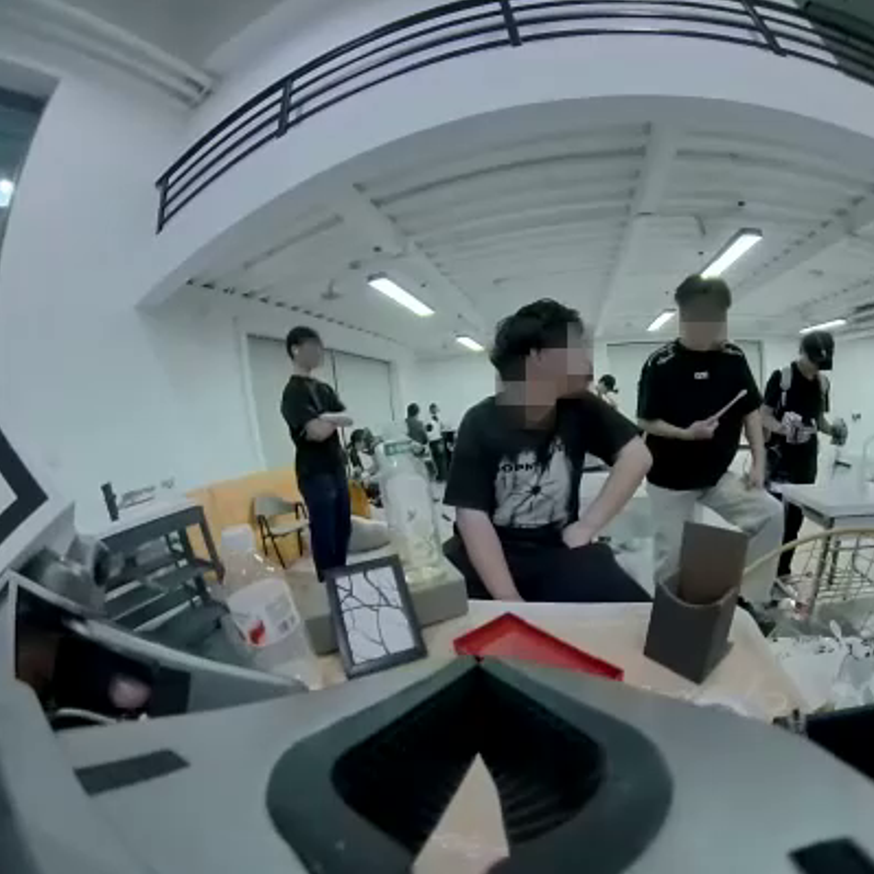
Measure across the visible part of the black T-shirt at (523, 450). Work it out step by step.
Actual span ≈ 35.6 cm
Edges: (470, 413), (577, 489)
Span in pixels = √((577 - 470)² + (489 - 413)²) = 131 px
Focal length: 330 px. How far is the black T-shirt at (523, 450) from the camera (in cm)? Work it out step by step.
Distance = focal length · actual span / span in pixels = 330 · 35.6 / 131 = 89.7 cm
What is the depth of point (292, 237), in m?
1.90
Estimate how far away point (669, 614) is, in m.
0.33
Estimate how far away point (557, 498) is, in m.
0.87
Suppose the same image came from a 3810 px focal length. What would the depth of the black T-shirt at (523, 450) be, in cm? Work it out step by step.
Distance = focal length · actual span / span in pixels = 3810 · 35.6 / 131 = 1035.4 cm
